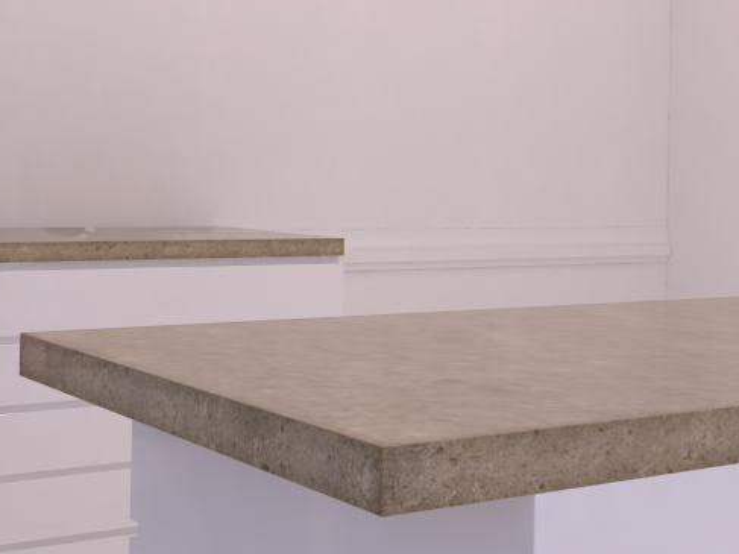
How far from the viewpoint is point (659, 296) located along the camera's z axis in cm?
522

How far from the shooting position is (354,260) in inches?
172

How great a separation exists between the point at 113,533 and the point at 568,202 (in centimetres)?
232

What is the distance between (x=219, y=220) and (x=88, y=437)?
111 centimetres

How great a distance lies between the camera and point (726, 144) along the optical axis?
4.97 m

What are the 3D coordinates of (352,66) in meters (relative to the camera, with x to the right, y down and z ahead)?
(-0.05, -0.68, 4.33)

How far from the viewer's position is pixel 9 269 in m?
3.03

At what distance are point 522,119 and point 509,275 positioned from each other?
1.82 ft

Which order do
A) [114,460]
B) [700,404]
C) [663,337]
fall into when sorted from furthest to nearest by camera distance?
[114,460]
[663,337]
[700,404]

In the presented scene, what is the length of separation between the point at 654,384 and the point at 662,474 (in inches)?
6.0

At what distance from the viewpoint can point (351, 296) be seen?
4394mm

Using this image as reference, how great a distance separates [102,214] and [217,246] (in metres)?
0.70

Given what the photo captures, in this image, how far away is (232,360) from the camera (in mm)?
1251

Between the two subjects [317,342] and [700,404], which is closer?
[700,404]

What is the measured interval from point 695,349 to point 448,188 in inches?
126

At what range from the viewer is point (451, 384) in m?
1.14

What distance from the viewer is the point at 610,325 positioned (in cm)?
162

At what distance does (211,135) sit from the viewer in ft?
13.3

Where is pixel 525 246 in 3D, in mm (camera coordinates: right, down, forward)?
(551, -110, 4787)

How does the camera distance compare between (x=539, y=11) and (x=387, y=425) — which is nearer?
(x=387, y=425)

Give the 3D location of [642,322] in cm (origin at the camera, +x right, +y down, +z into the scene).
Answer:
(33, 5, 166)

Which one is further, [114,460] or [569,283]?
[569,283]

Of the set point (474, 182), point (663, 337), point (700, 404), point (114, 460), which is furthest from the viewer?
point (474, 182)
